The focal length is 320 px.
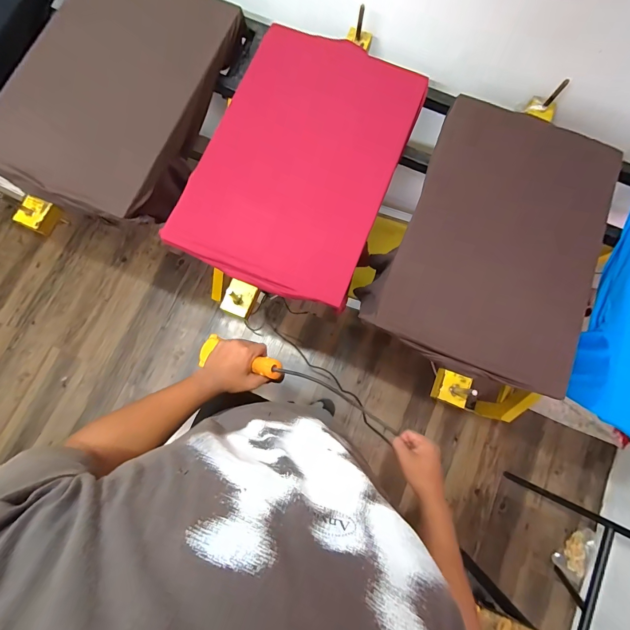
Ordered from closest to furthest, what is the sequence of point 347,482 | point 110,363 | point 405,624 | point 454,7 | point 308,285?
point 405,624, point 347,482, point 308,285, point 454,7, point 110,363

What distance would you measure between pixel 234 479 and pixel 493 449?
4.963 feet

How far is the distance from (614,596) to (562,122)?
170.2 centimetres

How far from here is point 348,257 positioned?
69.4 cm

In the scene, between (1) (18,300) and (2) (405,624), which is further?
(1) (18,300)

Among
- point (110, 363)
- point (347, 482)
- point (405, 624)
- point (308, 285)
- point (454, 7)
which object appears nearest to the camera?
point (405, 624)

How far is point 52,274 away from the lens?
1554 mm

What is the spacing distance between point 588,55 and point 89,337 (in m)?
1.950

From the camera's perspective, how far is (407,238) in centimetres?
72.3

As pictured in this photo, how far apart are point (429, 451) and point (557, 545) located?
132.5 centimetres

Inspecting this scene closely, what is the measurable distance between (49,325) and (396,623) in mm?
1824

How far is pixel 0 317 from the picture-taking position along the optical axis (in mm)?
1458

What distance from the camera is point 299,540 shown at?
0.782 ft

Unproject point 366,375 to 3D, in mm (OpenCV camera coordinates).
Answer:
(234, 274, 1479)

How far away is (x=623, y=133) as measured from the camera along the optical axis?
831 millimetres

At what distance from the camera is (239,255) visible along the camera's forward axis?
692 millimetres

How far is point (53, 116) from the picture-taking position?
91.0 centimetres

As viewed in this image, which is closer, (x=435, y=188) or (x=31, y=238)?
(x=435, y=188)

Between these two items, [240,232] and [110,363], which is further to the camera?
[110,363]

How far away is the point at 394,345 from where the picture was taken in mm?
1471

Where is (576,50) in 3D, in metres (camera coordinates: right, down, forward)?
(0.597, -0.602, 0.739)

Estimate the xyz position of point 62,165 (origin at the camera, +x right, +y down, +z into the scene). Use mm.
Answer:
(-784, -465, 1007)

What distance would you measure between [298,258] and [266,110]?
345mm
